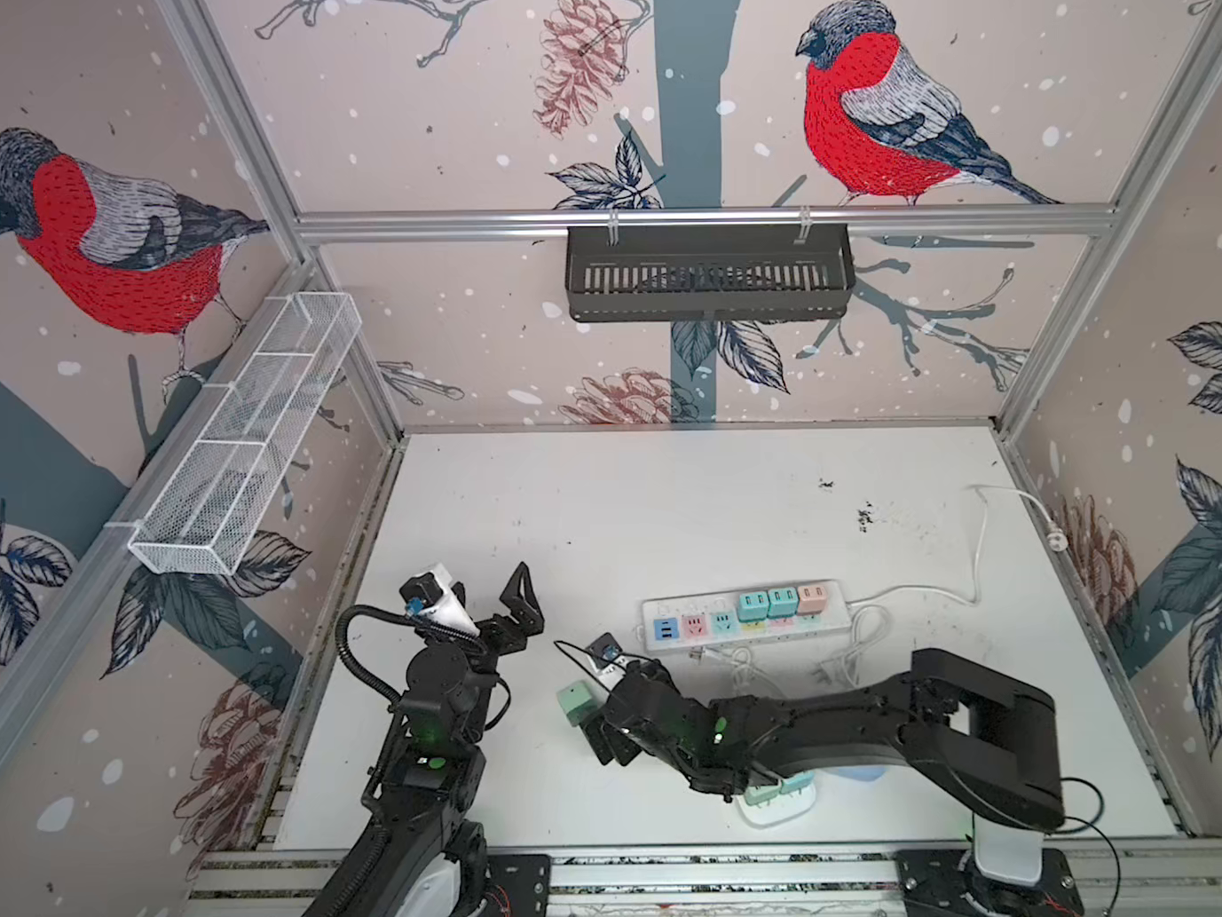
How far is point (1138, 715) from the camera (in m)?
0.930
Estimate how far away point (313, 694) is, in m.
0.940
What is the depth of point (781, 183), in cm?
93.8
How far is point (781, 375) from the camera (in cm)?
120.6
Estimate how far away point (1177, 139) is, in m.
0.841
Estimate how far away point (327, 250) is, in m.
0.994
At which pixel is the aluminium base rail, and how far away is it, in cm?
(650, 885), 76.5 cm
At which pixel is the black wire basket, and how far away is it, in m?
(616, 274), 0.956 m
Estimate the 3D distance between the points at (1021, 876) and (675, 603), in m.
0.515
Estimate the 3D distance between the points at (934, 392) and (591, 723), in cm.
88.6
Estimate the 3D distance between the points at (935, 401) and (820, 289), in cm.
43.1
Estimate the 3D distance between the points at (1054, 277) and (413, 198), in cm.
100.0
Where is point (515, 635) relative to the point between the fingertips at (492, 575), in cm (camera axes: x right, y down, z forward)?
4.7, 5.7, -7.7
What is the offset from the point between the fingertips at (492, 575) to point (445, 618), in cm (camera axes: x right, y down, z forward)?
-2.3, 3.1, -10.7
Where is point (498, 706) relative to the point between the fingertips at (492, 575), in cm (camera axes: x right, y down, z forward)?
2.6, 14.1, -6.8
